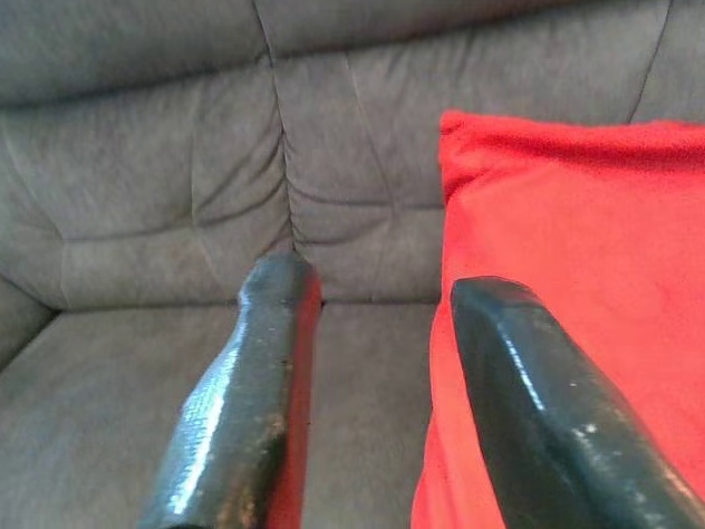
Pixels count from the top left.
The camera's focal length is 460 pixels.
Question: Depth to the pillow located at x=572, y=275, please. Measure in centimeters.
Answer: 38.1

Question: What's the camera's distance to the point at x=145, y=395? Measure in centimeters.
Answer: 53.9

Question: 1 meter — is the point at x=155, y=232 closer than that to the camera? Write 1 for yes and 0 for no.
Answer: 1

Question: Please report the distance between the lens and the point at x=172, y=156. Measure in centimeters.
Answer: 59.2

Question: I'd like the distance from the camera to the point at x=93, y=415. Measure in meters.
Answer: 0.529

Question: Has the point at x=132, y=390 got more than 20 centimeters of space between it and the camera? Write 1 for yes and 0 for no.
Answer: 1

